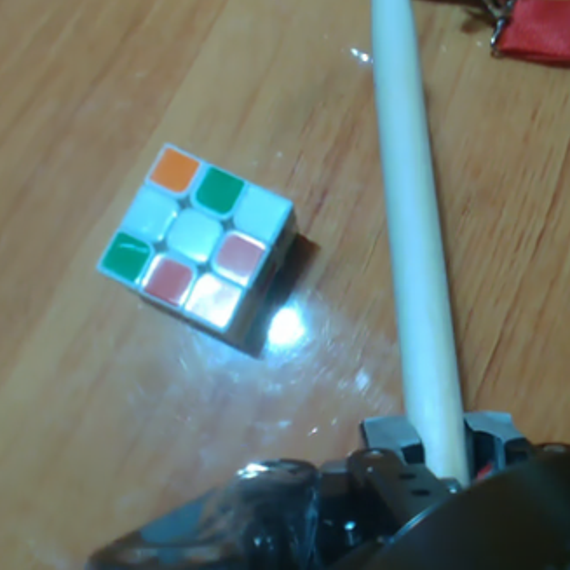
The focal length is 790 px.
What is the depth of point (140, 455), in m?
0.329
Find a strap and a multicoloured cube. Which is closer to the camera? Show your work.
Strap: at (562, 30), depth ≈ 34.3 cm
Multicoloured cube: at (203, 241), depth ≈ 28.8 cm
Depths: 28.8 < 34.3
Closer: multicoloured cube
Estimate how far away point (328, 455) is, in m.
0.325
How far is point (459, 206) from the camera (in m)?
0.343
